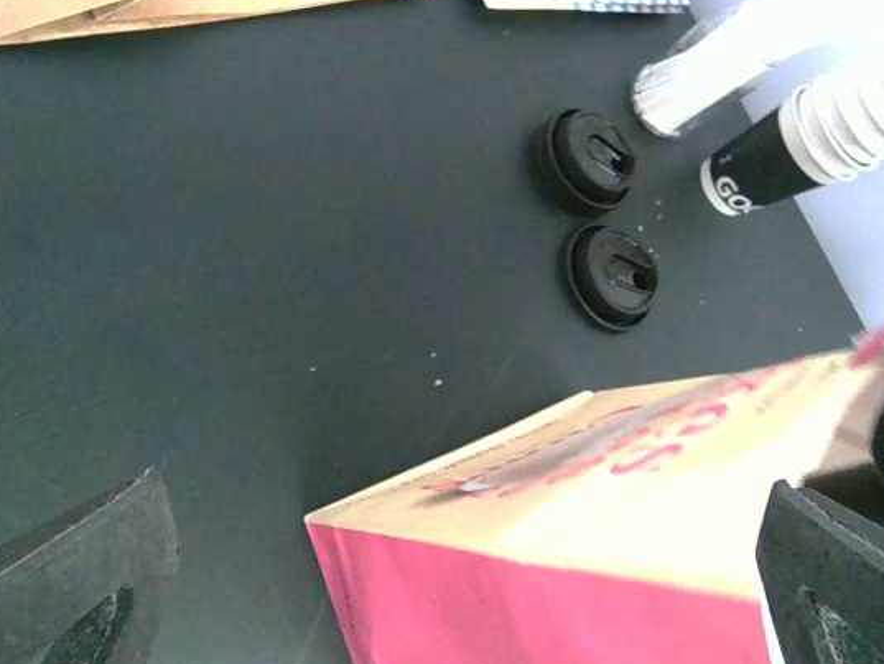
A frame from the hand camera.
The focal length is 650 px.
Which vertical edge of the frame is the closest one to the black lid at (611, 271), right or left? Right.
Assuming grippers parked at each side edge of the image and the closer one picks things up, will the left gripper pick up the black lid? No.
